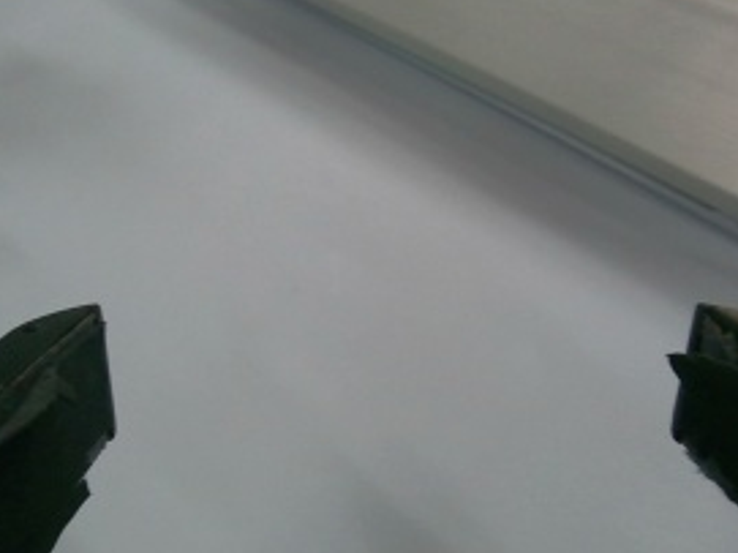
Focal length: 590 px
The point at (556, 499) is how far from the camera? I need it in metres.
0.166 m.
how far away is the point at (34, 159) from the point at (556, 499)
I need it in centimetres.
24.1 cm.
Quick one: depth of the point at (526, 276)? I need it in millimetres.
216 mm.
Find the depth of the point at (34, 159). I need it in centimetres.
24.8 cm.
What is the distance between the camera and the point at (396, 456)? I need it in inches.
6.8 in.
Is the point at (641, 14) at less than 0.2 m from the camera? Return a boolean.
False
